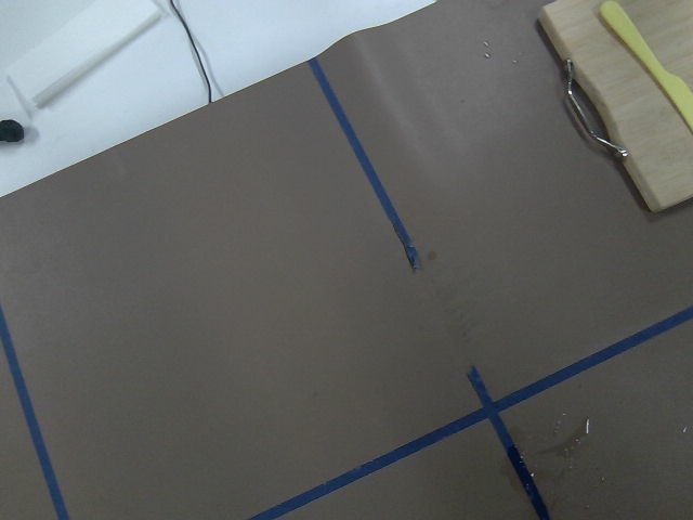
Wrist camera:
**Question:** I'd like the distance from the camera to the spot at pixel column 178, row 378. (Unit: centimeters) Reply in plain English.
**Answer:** I'd estimate 48.3 centimetres.

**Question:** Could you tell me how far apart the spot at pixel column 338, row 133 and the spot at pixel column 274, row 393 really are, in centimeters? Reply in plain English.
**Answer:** ~26.8 centimetres

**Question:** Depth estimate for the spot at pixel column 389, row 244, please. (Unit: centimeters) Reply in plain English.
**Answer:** 49.7 centimetres or so.

